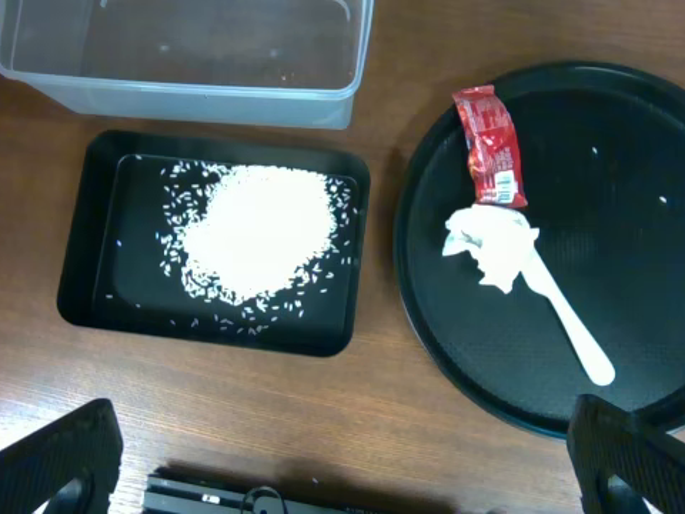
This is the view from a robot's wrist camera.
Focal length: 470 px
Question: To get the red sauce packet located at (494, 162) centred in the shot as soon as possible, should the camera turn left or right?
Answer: right

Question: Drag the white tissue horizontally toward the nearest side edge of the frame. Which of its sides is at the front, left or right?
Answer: right

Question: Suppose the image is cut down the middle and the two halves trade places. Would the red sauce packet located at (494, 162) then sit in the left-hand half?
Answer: yes

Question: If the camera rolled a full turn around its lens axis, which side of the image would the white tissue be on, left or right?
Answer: right

